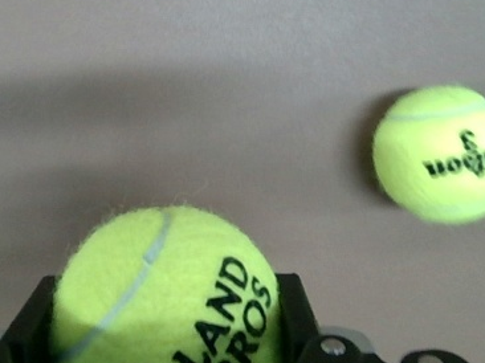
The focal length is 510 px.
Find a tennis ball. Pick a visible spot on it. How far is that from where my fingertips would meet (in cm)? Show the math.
Where the fingertips would meet: pixel (170, 296), depth ~ 16.4 cm
Tennis ball: pixel (167, 322), depth ~ 11.6 cm
Ahead = object depth - fingertip depth = 11.6 - 16.4 = -4.8 cm
Right of the fingertips ~ 0.2 cm
Down from the fingertips ~ -1.1 cm
Straight-line distance = sqrt(ahead**2 + right**2 + down**2) = sqrt((-4.8)**2 + 0.2**2 + (-1.1)**2) = 4.9 cm
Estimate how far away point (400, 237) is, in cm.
29.4
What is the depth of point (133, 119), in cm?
28.5
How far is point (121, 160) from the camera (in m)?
0.288
